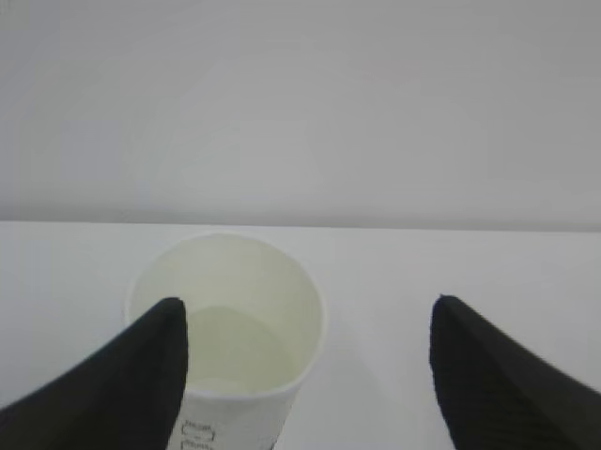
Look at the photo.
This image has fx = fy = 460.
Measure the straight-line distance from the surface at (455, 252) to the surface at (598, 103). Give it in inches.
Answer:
8.2
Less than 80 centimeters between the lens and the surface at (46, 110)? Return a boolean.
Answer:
True
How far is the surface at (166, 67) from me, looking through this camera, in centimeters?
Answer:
36.6
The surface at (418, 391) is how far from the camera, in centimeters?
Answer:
31.2
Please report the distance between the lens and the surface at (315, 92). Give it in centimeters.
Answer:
40.4
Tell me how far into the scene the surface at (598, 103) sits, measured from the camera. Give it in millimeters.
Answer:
471
